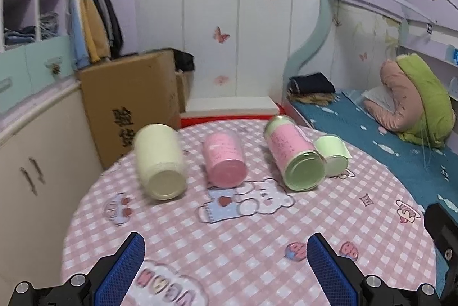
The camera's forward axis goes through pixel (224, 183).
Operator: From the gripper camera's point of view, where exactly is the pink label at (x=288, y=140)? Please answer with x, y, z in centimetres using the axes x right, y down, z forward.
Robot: (9.3, -5.1, 31.7)
